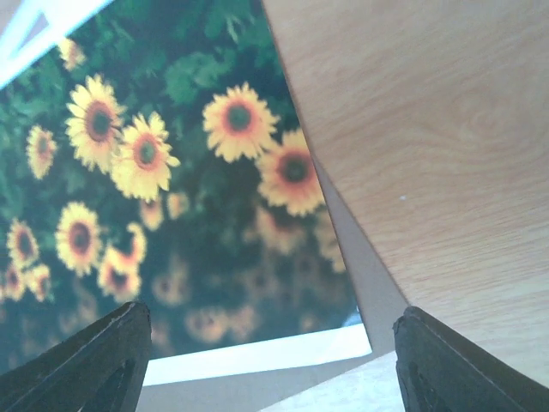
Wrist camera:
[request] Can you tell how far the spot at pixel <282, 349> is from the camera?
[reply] 19.5 cm.
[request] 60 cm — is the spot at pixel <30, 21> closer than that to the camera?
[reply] Yes.
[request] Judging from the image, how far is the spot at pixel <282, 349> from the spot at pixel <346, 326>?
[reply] 4.1 cm.
